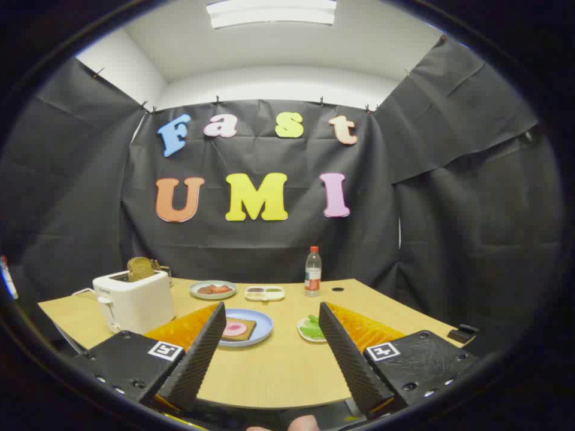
### Which is at less depth: pixel column 427, row 231 or the white toaster at column 134, row 302?
the white toaster at column 134, row 302

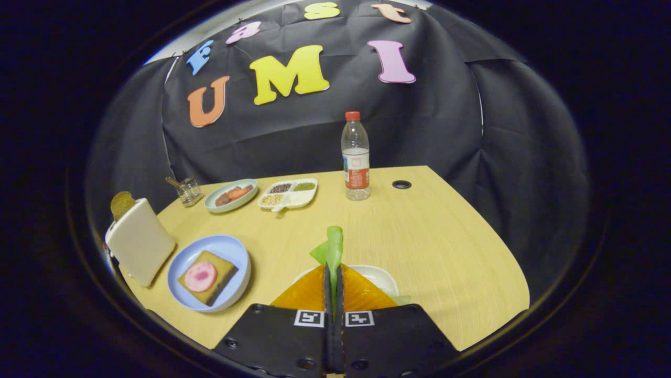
### Which is at less depth: the white tray at column 380, row 275 or pixel column 250, row 208?
the white tray at column 380, row 275

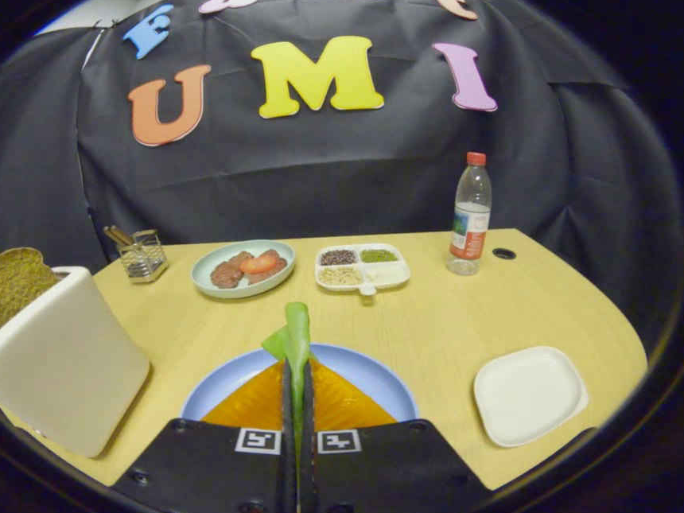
### Which is at less depth: the pale blue plate at column 376, row 376 or pixel column 326, row 198?
the pale blue plate at column 376, row 376

